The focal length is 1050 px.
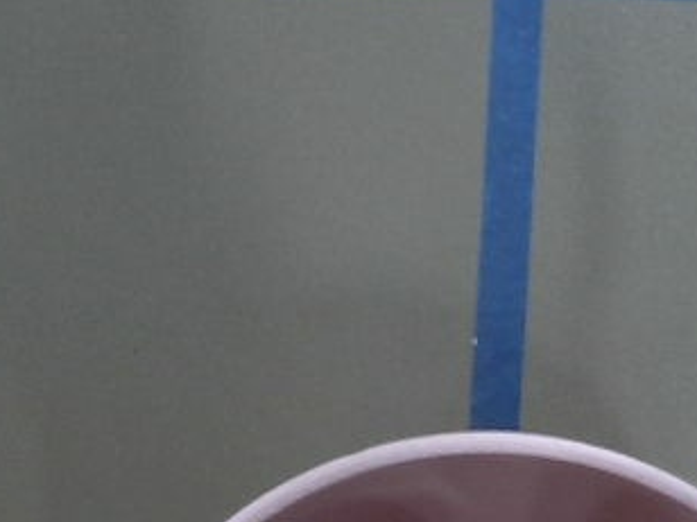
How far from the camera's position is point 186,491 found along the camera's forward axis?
0.667 ft

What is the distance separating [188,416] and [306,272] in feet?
0.118

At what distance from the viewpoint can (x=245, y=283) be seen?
208mm

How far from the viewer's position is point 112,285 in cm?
20.9

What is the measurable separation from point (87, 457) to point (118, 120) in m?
0.066

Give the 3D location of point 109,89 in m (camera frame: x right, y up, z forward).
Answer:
(-0.046, 0.033, 0.214)

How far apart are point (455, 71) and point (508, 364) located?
0.059 meters

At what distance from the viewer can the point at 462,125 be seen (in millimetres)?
208

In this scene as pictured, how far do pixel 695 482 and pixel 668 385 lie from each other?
20mm

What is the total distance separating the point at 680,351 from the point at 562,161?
44 mm

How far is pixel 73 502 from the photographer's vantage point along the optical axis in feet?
0.671

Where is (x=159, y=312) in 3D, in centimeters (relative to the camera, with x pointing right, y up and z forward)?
(-3.6, -1.0, 20.8)

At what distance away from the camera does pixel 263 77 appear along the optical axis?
21.2 centimetres

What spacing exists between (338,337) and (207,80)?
2.23 inches

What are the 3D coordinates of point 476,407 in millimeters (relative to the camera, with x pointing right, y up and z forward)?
(25, -28, 201)

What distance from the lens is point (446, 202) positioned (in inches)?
8.15

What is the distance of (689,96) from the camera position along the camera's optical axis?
0.206m

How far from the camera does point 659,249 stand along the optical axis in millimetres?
203
